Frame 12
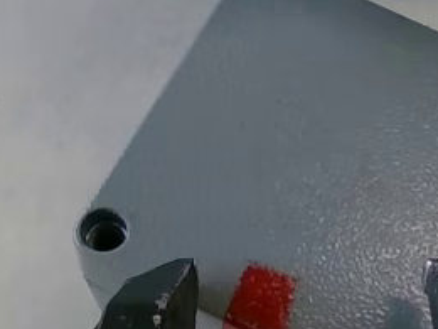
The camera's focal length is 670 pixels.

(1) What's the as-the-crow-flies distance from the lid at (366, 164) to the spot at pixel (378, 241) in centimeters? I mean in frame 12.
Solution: ~1.4 cm
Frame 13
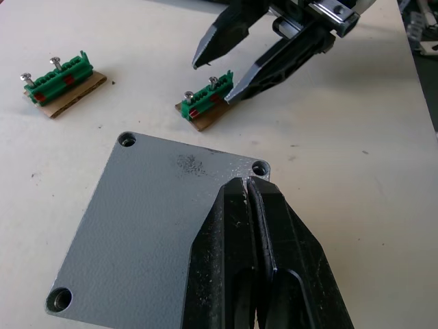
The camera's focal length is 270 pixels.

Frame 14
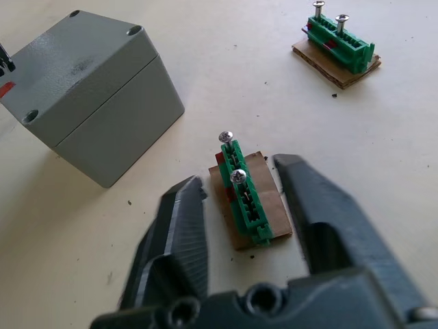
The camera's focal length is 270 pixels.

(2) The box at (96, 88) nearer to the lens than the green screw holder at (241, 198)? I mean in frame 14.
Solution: no
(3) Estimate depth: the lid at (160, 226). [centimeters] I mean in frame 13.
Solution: The lid at (160, 226) sits about 10.2 cm away.
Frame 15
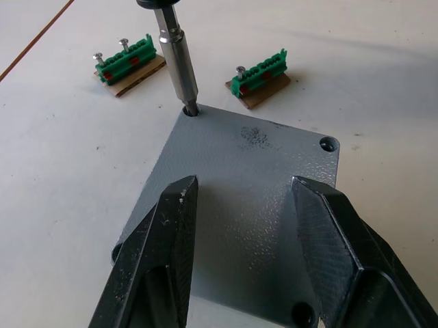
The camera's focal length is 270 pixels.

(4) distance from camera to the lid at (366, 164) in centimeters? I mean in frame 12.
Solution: I'd say 11.6 cm.
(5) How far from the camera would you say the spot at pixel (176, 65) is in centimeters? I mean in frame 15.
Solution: Somewhere near 9.7 cm.
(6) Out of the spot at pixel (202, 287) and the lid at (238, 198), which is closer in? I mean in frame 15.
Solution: The spot at pixel (202, 287) is nearer the lens.
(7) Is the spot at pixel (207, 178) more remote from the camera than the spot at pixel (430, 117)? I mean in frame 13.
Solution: no
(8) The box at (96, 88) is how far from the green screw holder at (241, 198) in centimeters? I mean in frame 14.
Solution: About 8.0 cm apart.
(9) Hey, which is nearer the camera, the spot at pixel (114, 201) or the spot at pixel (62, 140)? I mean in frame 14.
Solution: It's the spot at pixel (62, 140).
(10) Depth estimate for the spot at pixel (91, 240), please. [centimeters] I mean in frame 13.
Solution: I'd estimate 9.7 cm.
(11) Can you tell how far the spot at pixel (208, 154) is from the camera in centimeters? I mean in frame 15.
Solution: It's 10.9 cm away.
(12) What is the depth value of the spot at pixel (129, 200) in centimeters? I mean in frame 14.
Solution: It's roughly 14.2 cm from the lens.
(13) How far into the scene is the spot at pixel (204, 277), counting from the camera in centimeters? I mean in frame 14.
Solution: 7.6 cm.
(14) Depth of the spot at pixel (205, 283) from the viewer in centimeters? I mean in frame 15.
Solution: About 8.1 cm.
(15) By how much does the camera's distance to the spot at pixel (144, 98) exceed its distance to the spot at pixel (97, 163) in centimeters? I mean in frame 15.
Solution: 2.8 cm.
